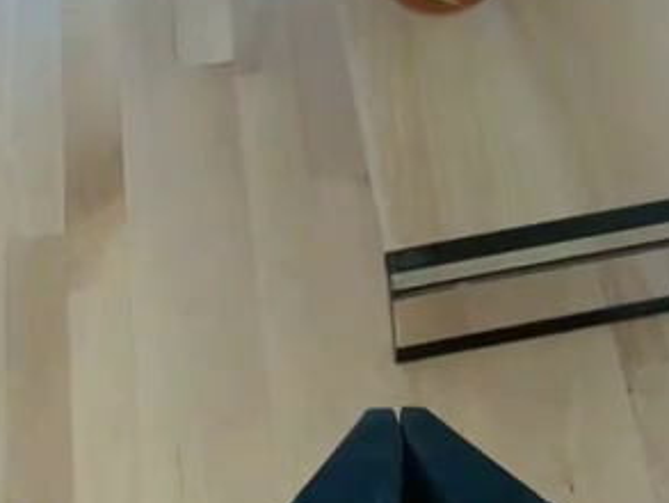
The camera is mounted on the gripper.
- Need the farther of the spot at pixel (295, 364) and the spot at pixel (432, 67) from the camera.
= spot at pixel (295, 364)
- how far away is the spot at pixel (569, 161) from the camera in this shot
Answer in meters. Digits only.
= 0.386
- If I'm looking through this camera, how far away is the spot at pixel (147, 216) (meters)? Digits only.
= 0.561
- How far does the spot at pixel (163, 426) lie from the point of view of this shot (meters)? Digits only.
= 0.501
